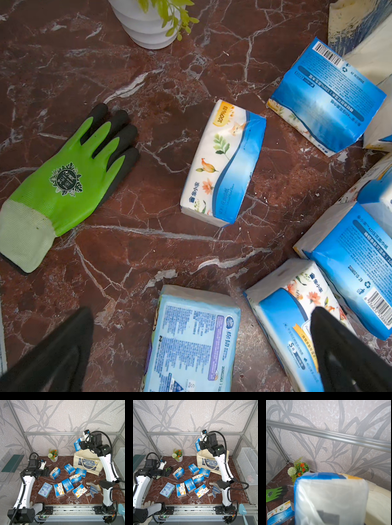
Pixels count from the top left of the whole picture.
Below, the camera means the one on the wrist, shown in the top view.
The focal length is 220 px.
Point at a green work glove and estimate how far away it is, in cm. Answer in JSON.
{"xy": [69, 180], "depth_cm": 30.8}
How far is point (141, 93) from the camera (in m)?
0.36
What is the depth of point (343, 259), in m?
0.27
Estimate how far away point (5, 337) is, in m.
0.29
